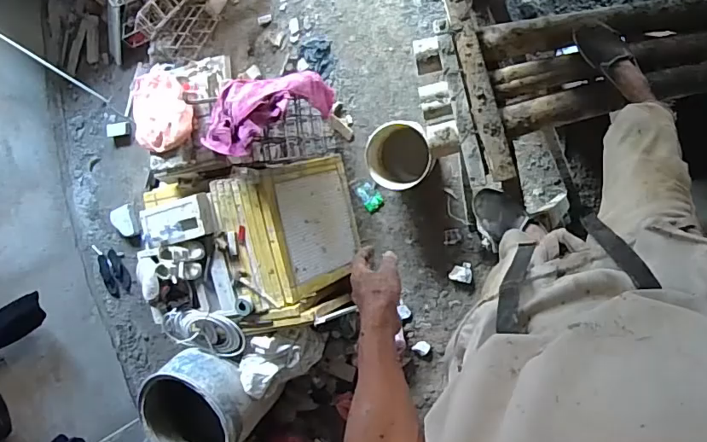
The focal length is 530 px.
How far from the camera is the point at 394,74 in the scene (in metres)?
2.819

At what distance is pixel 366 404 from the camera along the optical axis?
480 mm

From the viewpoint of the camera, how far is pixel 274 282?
98.48 inches

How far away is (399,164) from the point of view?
8.673 feet

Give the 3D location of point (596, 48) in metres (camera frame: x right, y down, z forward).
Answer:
(0.545, -0.411, 1.079)

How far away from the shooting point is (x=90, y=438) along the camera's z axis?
292.8cm

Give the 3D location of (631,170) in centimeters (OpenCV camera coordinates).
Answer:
(38.5, -7.3, 65.7)

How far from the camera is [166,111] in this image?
7.727 ft

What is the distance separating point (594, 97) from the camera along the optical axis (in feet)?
3.939

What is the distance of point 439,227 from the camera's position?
8.965 ft

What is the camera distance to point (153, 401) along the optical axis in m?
2.622

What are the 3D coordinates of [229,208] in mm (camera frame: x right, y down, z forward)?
(-597, -60, 2456)

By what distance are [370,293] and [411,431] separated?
0.651 ft
